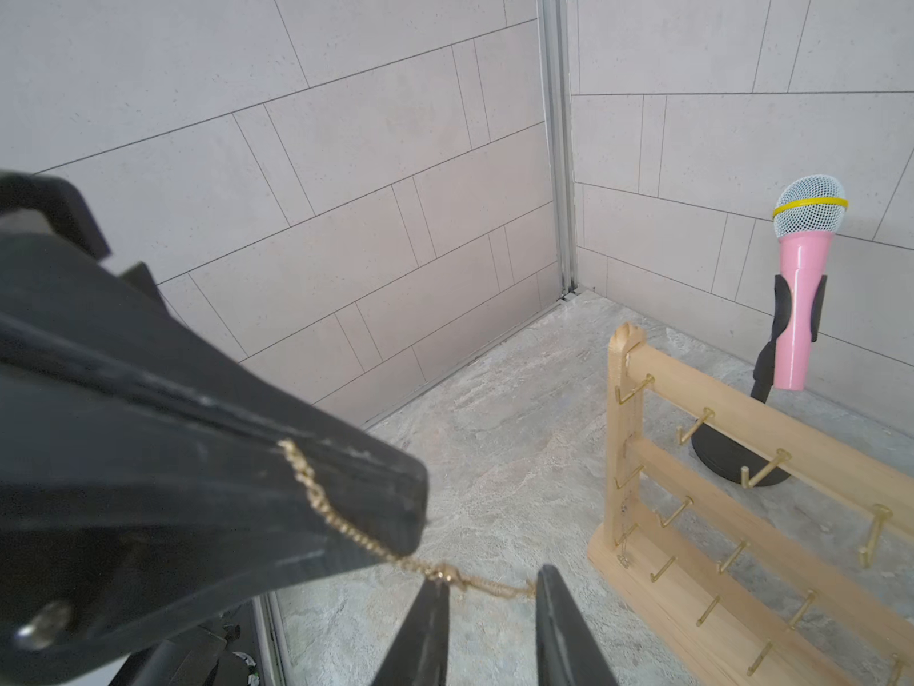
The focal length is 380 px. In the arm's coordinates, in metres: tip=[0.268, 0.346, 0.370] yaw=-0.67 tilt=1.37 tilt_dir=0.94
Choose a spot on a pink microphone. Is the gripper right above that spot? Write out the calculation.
Pink microphone: at (810, 210)
Spot straight below the gripper: below the image
Gap right in the image ≈ 0.264 m
Gap up in the image ≈ 0.291 m
Image right, in the arm's axes = (cos(yaw), sin(yaw)) = (cos(-0.67), sin(-0.67)) = (0.784, -0.621)
Image up, in the arm's axes = (-sin(yaw), cos(yaw)) = (0.621, 0.784)
Move = gap right × image right + gap up × image up = 0.264 × (0.784, -0.621) + 0.291 × (0.621, 0.784) = (0.388, 0.064) m
Target = tip + move = (0.268, 0.346) + (0.388, 0.064) = (0.656, 0.410) m
Length of the move = √(0.388² + 0.064²) = 0.393 m
Lined up (within 0.02 m)? 0.393 ≥ 0.02, so no
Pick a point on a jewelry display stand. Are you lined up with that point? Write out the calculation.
Jewelry display stand: at (726, 634)
Spot straight below the gripper: below the image
Gap right in the image ≈ 0.133 m
Gap up in the image ≈ 0.074 m
Image right, in the arm's axes = (cos(yaw), sin(yaw)) = (cos(-0.67), sin(-0.67)) = (0.784, -0.621)
Image up, in the arm's axes = (-sin(yaw), cos(yaw)) = (0.621, 0.784)
Move = gap right × image right + gap up × image up = 0.133 × (0.784, -0.621) + 0.074 × (0.621, 0.784) = (0.150, -0.025) m
Target = tip + move = (0.268, 0.346) + (0.150, -0.025) = (0.418, 0.321) m
Length of the move = √(0.150² + (-0.025)²) = 0.152 m
Lined up (within 0.02 m)? 0.152 ≥ 0.02, so no
